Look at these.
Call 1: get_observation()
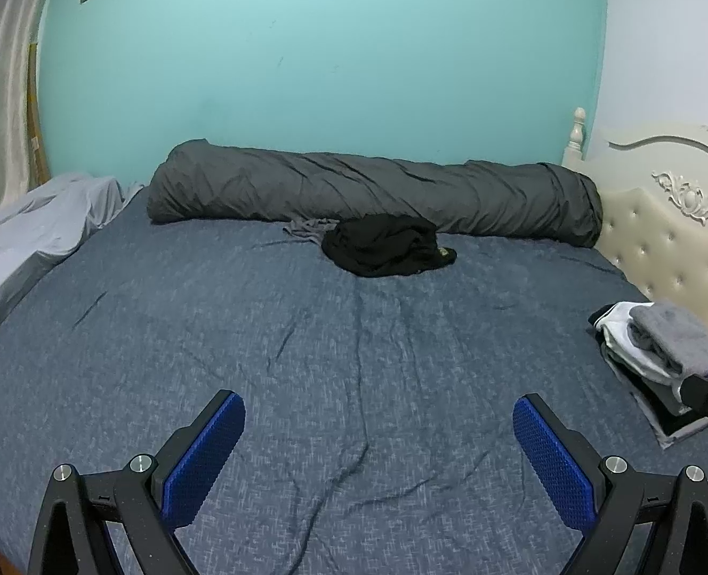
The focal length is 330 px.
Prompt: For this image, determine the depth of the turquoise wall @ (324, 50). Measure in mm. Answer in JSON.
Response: {"value_mm": 1005}

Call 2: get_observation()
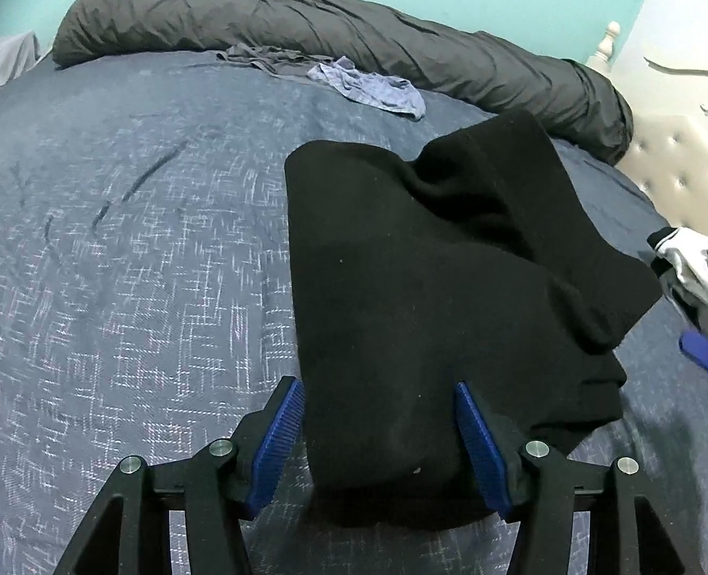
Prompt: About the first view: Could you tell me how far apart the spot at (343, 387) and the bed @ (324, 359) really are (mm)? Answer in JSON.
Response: {"value_mm": 72}

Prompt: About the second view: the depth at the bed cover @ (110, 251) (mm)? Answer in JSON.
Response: {"value_mm": 172}

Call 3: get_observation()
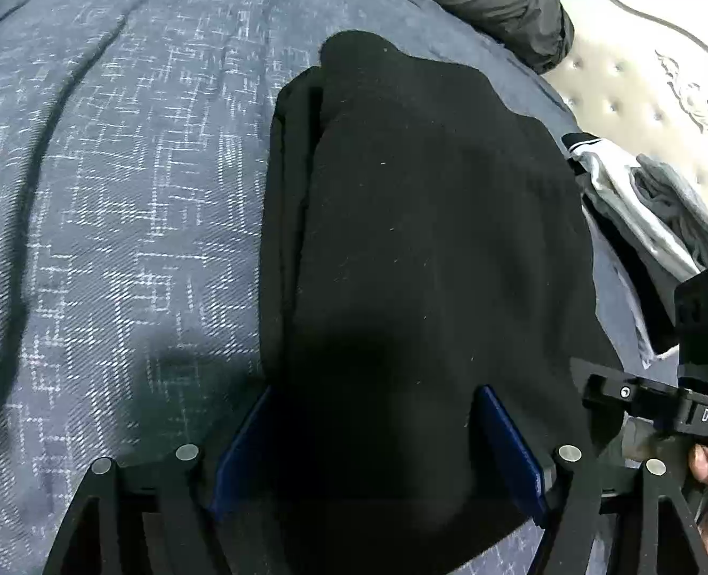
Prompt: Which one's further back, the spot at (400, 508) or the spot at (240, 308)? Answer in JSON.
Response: {"value": "spot at (240, 308)"}

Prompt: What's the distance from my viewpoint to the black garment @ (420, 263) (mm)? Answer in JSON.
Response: {"value_mm": 99}

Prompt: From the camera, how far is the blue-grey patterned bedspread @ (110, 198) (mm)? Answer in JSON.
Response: {"value_mm": 93}

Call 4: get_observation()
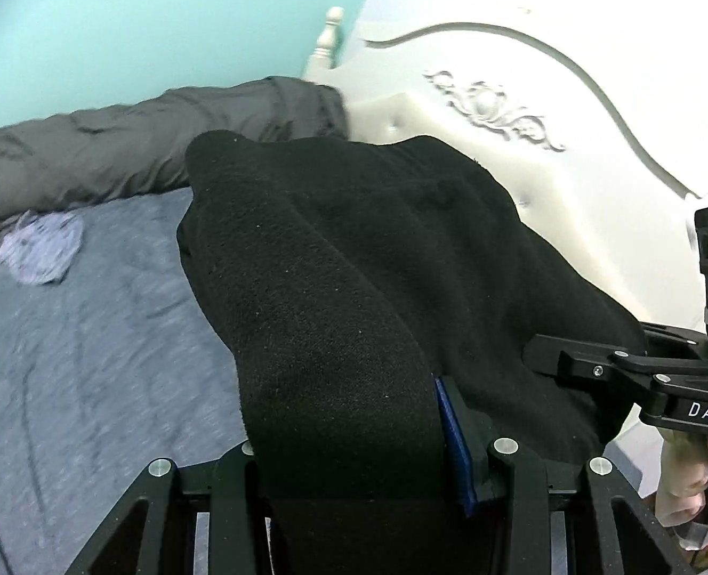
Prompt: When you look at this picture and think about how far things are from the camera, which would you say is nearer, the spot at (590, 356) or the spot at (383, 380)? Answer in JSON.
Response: {"value": "spot at (383, 380)"}

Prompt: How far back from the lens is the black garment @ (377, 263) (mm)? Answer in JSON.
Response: {"value_mm": 149}

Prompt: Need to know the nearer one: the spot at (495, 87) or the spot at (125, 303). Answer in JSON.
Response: {"value": "spot at (125, 303)"}

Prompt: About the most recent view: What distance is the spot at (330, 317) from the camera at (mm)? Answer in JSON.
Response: {"value_mm": 97}

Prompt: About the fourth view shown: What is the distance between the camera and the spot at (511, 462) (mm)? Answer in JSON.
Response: {"value_mm": 66}

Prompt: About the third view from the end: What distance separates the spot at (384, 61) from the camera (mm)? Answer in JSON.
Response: {"value_mm": 610}

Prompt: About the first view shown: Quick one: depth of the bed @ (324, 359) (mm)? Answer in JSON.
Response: {"value_mm": 584}

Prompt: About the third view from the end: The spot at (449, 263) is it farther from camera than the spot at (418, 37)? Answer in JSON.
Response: {"value": false}

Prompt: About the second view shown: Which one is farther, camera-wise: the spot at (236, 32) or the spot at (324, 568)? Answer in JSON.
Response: {"value": "spot at (236, 32)"}

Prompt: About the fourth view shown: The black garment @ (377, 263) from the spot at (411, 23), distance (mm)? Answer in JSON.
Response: {"value_mm": 826}

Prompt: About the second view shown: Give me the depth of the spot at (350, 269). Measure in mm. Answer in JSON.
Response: {"value_mm": 135}

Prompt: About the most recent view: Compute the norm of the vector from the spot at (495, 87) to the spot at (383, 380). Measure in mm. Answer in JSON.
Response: {"value_mm": 695}

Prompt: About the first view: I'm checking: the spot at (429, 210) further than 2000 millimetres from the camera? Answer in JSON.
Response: {"value": false}

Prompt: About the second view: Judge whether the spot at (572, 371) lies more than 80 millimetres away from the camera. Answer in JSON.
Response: {"value": true}

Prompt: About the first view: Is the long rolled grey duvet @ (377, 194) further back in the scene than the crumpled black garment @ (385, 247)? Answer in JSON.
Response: {"value": true}

